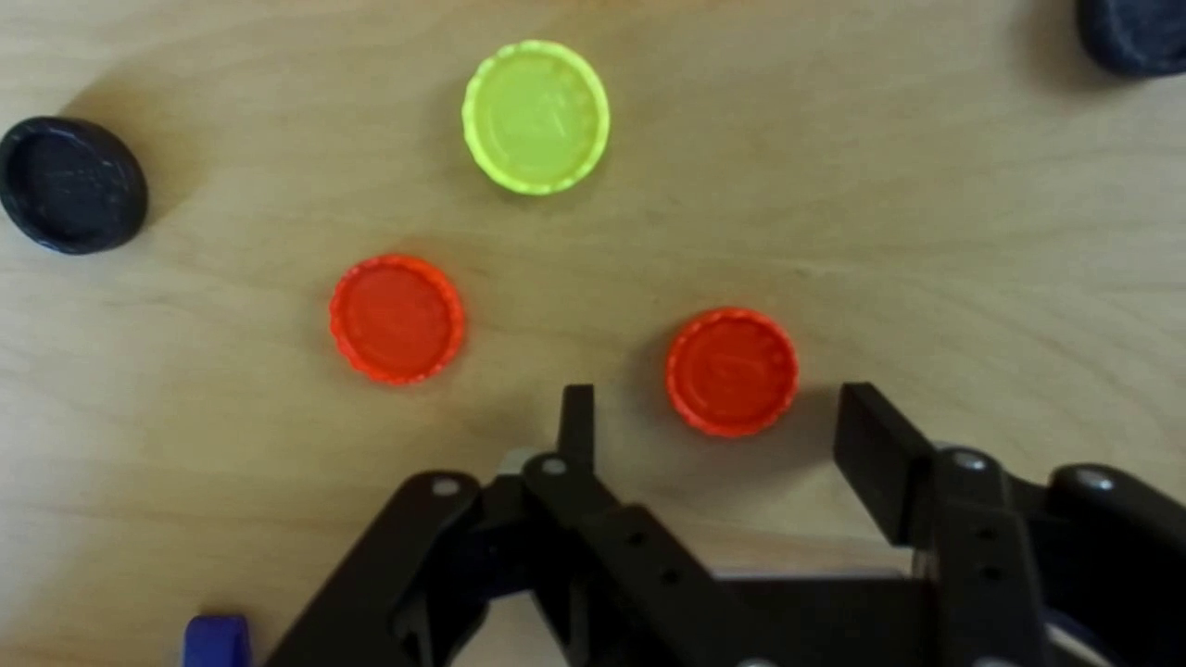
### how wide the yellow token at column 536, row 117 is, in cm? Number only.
3.3

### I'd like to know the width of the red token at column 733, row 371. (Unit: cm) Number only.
3.2

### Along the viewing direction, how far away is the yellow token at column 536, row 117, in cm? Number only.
15.2

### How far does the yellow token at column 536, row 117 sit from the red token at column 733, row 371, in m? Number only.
0.076

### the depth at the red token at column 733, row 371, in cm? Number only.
16.6

